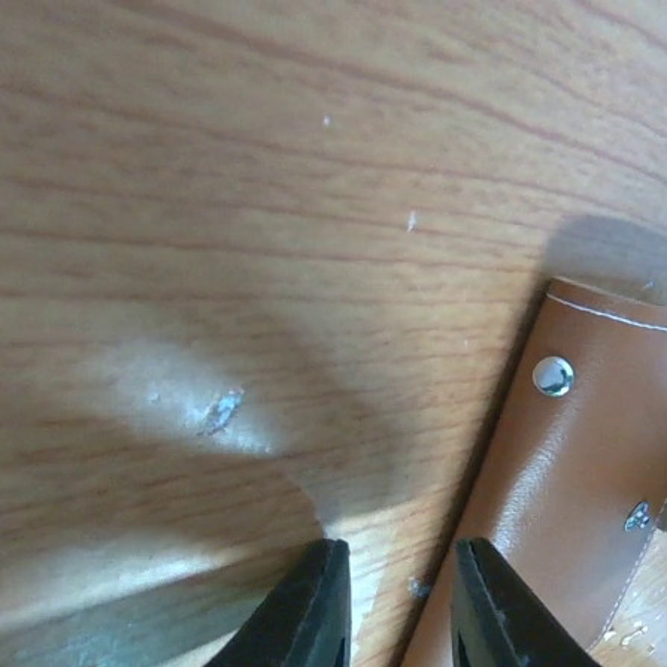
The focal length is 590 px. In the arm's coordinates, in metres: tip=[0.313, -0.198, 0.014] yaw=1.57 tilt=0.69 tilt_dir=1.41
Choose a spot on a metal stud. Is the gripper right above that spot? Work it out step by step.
Metal stud: pixel (554, 376)
Going straight down, the gripper lands at: (365, 541)
Error right in the picture ≈ 0.033 m
Error up in the picture ≈ 0.025 m
Picture right, in the arm's axes = (cos(yaw), sin(yaw)) = (cos(1.57), sin(1.57)) = (0.001, 1.000)
Picture up, in the arm's axes = (-sin(yaw), cos(yaw)) = (-1.000, 0.001)
Move = error right × picture right + error up × picture up = 0.033 × (0.001, 1.000) + 0.025 × (-1.000, 0.001) = (-0.025, 0.033) m
Target = tip + move = (0.313, -0.198) + (-0.025, 0.033) = (0.288, -0.165) m
Distance to move = √((-0.025)² + 0.033²) = 0.041 m
Lined up (within 0.02 m)? 0.041 ≥ 0.02, so no
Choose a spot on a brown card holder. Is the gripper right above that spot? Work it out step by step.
Brown card holder: pixel (591, 448)
Going straight down, the gripper lands at: (365, 541)
Error right in the picture ≈ 0.043 m
Error up in the picture ≈ 0.007 m
Picture right, in the arm's axes = (cos(yaw), sin(yaw)) = (cos(1.57), sin(1.57)) = (0.001, 1.000)
Picture up, in the arm's axes = (-sin(yaw), cos(yaw)) = (-1.000, 0.001)
Move = error right × picture right + error up × picture up = 0.043 × (0.001, 1.000) + 0.007 × (-1.000, 0.001) = (-0.007, 0.043) m
Target = tip + move = (0.313, -0.198) + (-0.007, 0.043) = (0.306, -0.155) m
Distance to move = √((-0.007)² + 0.043²) = 0.044 m
Lined up (within 0.02 m)? 0.044 ≥ 0.02, so no
